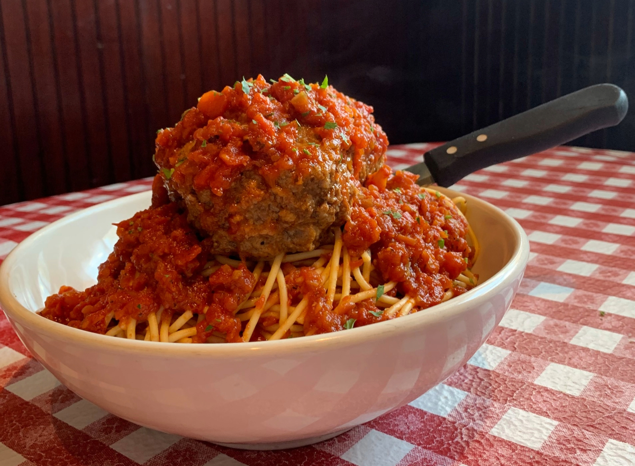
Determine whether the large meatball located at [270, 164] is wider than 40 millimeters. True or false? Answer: True.
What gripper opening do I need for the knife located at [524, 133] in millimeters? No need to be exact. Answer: About 21 millimeters.
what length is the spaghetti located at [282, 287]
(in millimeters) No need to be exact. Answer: About 181 millimeters.
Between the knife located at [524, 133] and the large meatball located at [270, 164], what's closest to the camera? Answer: The large meatball.
